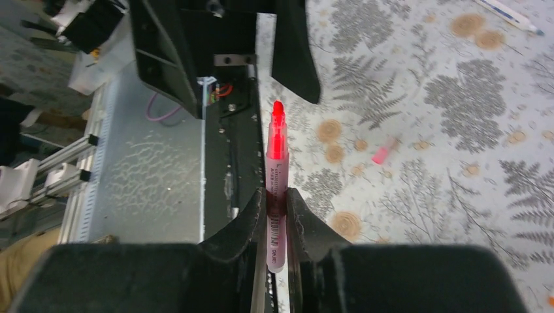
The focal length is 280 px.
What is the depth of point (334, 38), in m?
0.496
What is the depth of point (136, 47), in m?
0.195
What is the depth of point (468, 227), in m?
0.305
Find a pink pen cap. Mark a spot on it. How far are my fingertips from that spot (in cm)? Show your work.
Where the fingertips would meet: pixel (278, 194), depth ≈ 14.9 cm
Pink pen cap: pixel (387, 147), depth ≈ 38.0 cm
Forward = object depth - fingertip depth = 38.0 - 14.9 = 23.1 cm
Right of the fingertips ≈ 14.6 cm
Down from the fingertips ≈ -3.5 cm
Distance = √(forward² + right² + down²) = √(23.1² + 14.6² + (-3.5)²) = 27.6 cm
